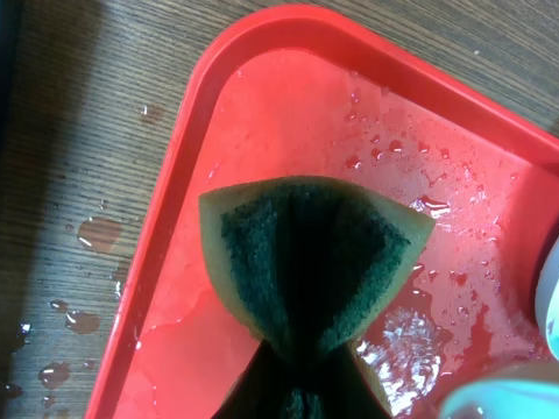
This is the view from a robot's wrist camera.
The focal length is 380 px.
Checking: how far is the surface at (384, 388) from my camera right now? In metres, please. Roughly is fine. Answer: About 0.24 m.
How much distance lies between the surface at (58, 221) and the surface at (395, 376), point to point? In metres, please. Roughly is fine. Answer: About 0.21 m.
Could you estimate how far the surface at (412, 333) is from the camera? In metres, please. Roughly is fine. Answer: About 0.23 m.
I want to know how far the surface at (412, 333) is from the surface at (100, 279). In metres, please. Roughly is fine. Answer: About 0.18 m.
